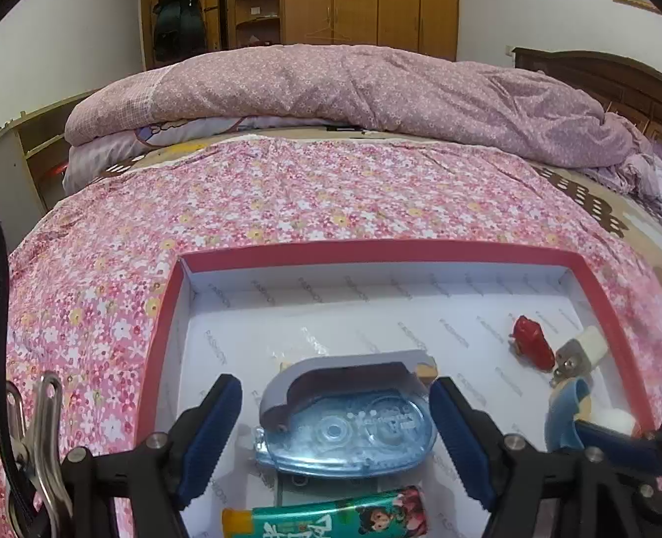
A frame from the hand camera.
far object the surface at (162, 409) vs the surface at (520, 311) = surface at (520, 311)
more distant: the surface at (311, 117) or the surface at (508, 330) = surface at (311, 117)
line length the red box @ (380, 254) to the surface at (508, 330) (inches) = 3.8
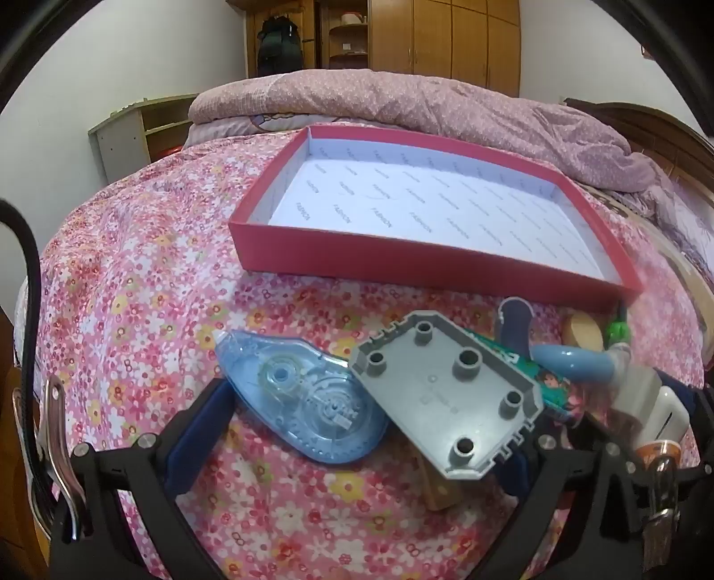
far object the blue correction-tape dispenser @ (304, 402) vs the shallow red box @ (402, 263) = shallow red box
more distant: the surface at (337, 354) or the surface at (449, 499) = surface at (337, 354)
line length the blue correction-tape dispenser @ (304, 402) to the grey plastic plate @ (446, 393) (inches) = 2.0
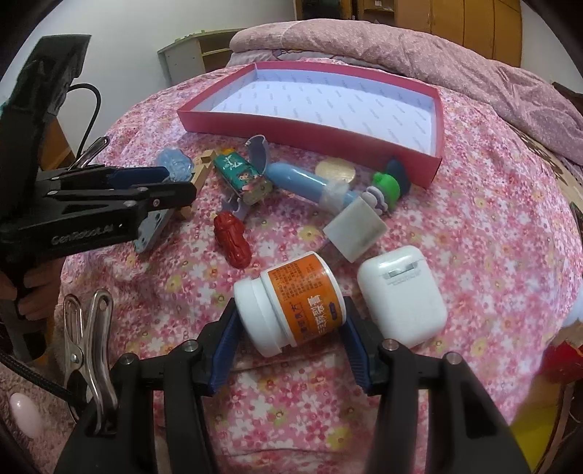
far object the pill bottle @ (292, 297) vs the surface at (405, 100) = surface at (405, 100)
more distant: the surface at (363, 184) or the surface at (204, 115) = surface at (204, 115)
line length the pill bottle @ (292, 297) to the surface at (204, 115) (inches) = 8.4
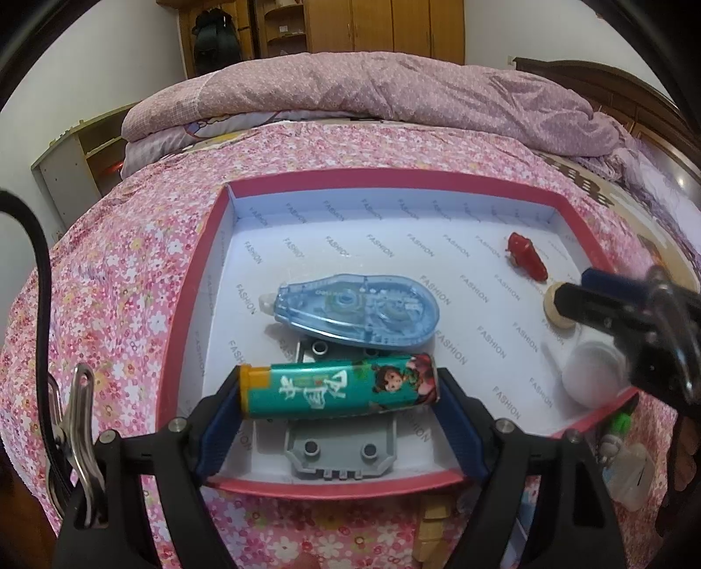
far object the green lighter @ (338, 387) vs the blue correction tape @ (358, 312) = blue correction tape
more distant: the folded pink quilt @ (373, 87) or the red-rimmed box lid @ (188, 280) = folded pink quilt
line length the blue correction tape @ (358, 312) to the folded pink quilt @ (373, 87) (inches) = 25.9
